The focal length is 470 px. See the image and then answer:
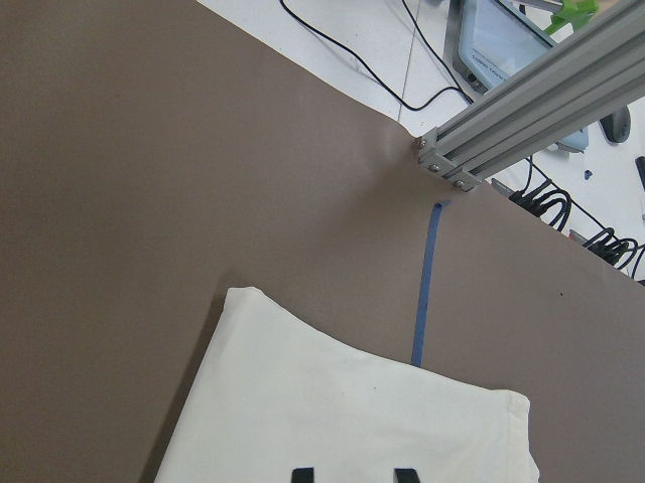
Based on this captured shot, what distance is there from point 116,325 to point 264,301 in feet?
0.309

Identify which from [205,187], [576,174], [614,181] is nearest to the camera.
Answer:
[205,187]

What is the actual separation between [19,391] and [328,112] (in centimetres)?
30.1

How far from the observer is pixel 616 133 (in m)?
0.914

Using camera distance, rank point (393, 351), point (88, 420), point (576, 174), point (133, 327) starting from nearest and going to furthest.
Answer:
point (88, 420)
point (133, 327)
point (393, 351)
point (576, 174)

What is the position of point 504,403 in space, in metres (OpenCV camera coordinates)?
(0.158, 0.139, 0.409)

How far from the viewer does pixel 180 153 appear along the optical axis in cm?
32.4

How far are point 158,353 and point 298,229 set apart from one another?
134 mm

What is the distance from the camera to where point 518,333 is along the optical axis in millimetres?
449

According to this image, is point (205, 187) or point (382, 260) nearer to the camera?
point (205, 187)

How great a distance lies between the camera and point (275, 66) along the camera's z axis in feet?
1.288

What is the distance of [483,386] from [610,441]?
0.601 feet

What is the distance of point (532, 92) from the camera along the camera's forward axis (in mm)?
346

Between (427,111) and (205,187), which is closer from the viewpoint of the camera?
(205,187)

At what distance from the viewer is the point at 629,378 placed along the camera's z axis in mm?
523

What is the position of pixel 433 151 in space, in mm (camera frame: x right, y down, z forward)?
(101, -85, 426)

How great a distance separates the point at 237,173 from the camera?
34.2 cm

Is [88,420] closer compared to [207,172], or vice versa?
[88,420]

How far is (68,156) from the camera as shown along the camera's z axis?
0.285m

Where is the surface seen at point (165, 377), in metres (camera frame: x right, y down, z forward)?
(-0.092, 0.079, 0.275)

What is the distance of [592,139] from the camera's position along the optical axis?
0.879 meters

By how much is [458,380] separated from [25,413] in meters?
0.307

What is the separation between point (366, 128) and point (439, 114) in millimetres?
280
